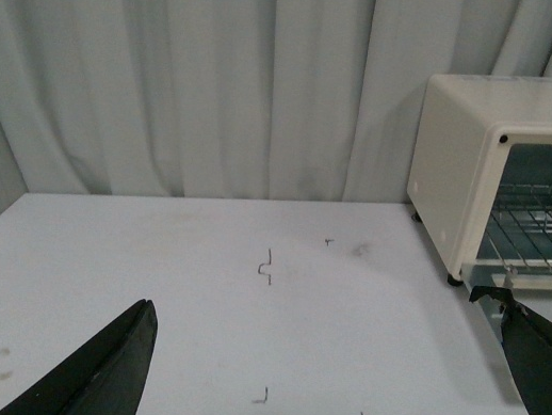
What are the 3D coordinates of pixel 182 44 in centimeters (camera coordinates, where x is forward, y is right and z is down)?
(53.0, -11.6, -20.2)

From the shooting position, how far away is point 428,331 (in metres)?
0.43

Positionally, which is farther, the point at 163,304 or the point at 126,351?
the point at 163,304

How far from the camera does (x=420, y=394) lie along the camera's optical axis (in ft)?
1.22

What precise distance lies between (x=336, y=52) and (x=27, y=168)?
1.575 ft

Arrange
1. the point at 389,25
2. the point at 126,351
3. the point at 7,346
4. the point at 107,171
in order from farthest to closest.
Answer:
the point at 107,171 > the point at 389,25 > the point at 7,346 > the point at 126,351

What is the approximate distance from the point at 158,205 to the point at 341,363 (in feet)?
1.23

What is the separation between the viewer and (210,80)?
1.819ft

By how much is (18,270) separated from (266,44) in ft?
1.35

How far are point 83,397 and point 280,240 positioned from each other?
1.650 feet

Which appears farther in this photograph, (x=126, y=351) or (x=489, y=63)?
(x=489, y=63)

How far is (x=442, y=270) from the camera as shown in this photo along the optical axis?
51.9cm

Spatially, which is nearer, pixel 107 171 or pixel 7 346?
pixel 7 346

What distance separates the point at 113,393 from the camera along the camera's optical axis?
8.0 cm

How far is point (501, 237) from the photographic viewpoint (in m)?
0.53

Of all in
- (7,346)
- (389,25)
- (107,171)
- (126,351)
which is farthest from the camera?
(107,171)

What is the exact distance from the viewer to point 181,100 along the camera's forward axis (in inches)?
22.39

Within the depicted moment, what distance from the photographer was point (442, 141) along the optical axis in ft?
1.64

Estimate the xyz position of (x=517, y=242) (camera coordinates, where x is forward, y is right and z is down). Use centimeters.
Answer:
(51.6, 29.8, 4.3)

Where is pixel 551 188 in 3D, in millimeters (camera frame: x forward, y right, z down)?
(581, 383, -27)

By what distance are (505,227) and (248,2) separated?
16.91 inches

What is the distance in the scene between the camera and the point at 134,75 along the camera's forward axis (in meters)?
0.55

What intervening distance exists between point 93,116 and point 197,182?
0.17 metres
